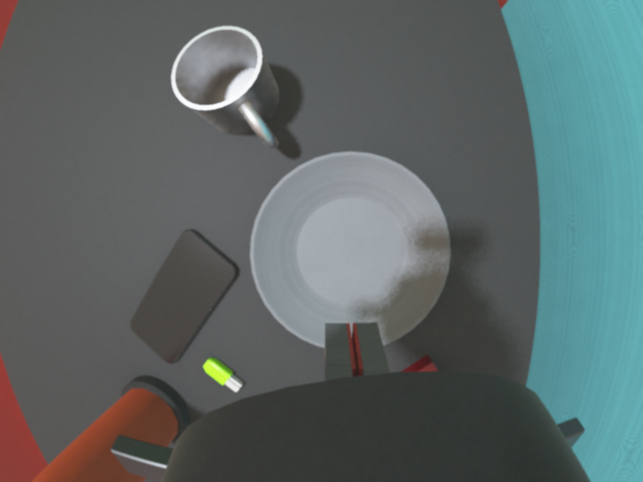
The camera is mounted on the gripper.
the plug located at <222, 374> distance to camera - 28.1 cm.
the phone located at <182, 295> distance to camera - 28.0 cm.
point <313, 135> distance to camera - 27.2 cm.
the plate located at <350, 247> distance to camera - 27.4 cm.
